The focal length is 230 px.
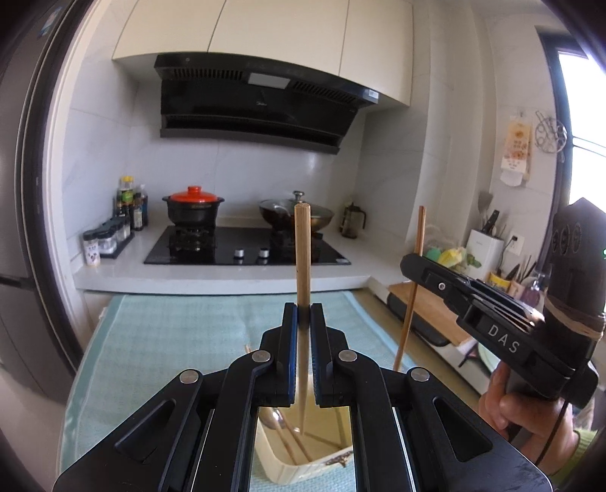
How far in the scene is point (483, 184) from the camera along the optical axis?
2.556ft

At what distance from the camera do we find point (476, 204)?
80.2cm

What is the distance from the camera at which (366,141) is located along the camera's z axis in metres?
1.19

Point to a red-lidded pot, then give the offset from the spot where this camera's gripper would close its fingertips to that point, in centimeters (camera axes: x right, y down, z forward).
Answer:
[193, 208], offset (-38.4, -18.5, 63.7)

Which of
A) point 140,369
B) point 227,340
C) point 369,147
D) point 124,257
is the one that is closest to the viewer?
point 140,369

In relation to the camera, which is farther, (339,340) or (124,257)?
(124,257)

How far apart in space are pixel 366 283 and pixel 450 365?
1.429ft

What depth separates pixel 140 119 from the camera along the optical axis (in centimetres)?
80.2

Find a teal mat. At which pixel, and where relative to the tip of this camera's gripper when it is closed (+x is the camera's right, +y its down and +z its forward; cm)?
(182, 333), offset (-28.3, 16.3, 35.2)

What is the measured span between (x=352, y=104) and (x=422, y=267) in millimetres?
1010

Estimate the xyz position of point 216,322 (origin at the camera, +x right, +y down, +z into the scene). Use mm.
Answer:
(-215, 183, 552)

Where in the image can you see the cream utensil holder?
[303, 467]

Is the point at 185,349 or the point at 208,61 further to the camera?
the point at 208,61

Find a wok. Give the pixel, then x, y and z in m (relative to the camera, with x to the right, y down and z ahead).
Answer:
(281, 218), at (-0.070, -0.119, 0.859)

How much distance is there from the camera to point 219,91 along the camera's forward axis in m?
0.75

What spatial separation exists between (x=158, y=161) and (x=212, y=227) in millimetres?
480

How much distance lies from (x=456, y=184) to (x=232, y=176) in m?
1.06

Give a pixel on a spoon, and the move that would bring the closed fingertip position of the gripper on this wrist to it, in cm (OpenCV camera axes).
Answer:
(271, 420), offset (-3.9, 19.2, 12.0)

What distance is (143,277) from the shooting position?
1.855 feet

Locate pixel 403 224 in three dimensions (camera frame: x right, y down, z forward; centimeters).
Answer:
(45.1, -11.5, 96.1)

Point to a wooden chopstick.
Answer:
[302, 257]

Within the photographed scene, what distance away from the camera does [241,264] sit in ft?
2.47

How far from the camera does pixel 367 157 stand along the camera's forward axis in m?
1.19
